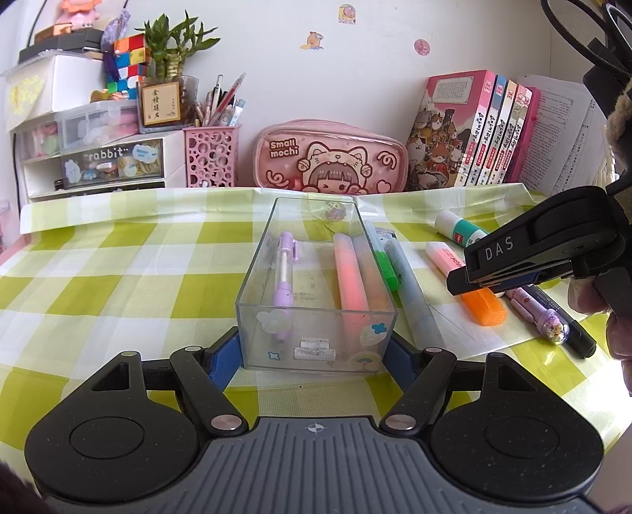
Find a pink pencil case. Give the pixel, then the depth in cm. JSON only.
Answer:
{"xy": [330, 156], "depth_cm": 38.1}

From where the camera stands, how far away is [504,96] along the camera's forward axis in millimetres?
287

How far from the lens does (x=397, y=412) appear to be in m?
0.065

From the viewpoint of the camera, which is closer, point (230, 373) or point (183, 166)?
point (230, 373)

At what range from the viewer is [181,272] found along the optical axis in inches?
8.83

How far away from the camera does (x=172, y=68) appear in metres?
0.309

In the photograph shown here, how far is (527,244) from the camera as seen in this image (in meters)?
0.097

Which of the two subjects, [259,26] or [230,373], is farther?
[259,26]

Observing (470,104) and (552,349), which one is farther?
(470,104)

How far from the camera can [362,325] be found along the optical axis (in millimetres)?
121

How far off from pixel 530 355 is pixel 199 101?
1.664 ft

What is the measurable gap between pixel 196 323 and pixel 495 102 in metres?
0.422

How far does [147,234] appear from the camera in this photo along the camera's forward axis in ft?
0.912

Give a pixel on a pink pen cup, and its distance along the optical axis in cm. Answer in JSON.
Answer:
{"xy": [211, 156], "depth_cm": 38.1}

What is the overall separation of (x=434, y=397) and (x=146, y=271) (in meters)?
0.231

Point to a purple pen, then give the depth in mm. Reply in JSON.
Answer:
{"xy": [285, 273], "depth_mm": 208}

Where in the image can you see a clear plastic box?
(316, 312)

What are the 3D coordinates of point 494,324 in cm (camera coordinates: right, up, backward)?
(13.7, -4.4, -19.3)

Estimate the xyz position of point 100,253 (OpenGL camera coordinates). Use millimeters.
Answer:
(-211, 14, -237)

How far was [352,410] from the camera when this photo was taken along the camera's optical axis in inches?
5.16

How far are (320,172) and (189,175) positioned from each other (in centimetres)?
18.7
